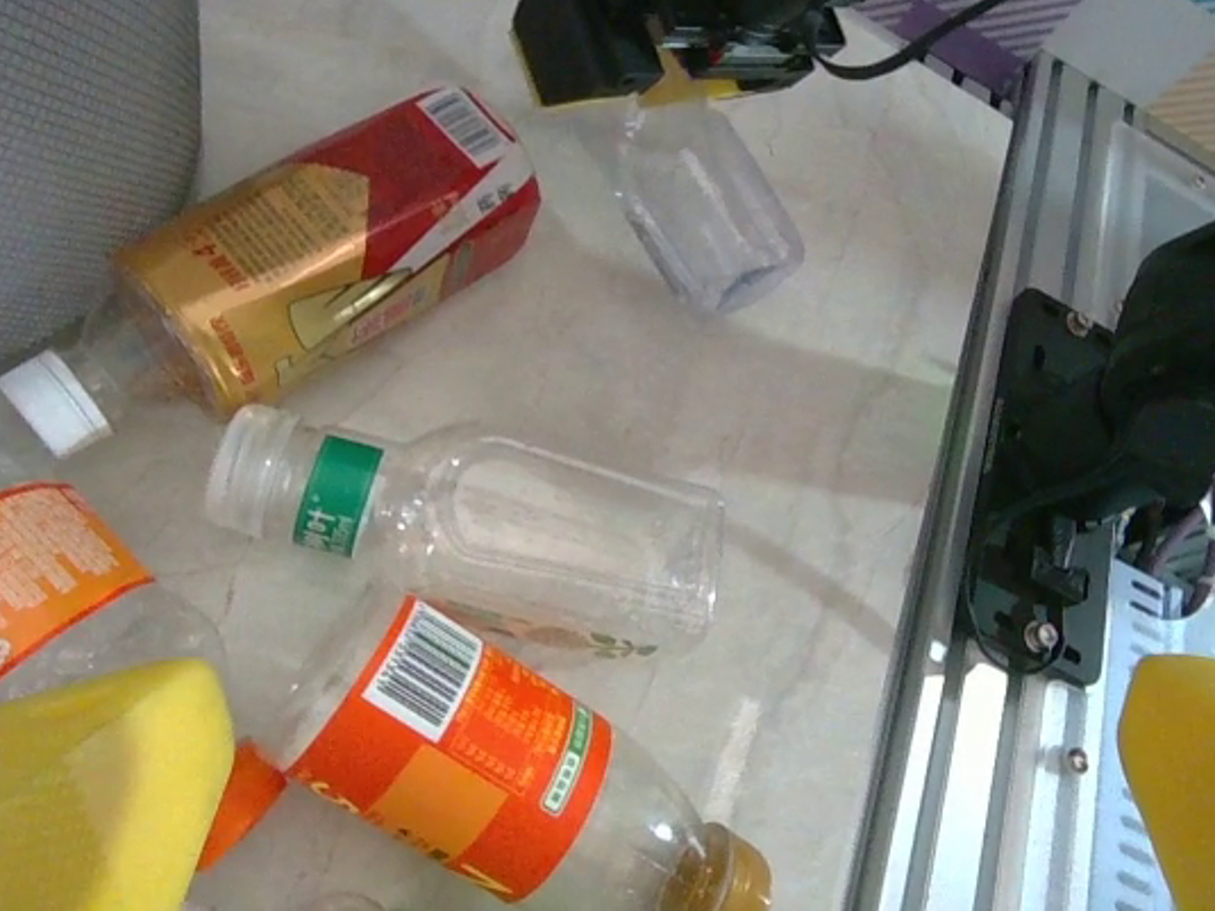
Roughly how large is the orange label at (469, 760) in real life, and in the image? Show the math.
Physical span ≈ 7.4 cm
Endpoints: (355, 687), (578, 831)
Span in pixels = √((578 - 355)² + (831 - 687)²) = 265 px
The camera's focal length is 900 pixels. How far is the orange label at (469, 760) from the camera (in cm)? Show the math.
Depth = focal length · physical span / span in pixels = 900 · 7.4 / 265 = 25.1 cm
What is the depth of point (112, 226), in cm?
28.1
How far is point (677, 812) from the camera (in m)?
0.274
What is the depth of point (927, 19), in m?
0.612
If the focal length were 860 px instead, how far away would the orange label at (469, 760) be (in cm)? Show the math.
Depth = focal length · physical span / span in pixels = 860 · 7.4 / 265 = 24.0 cm
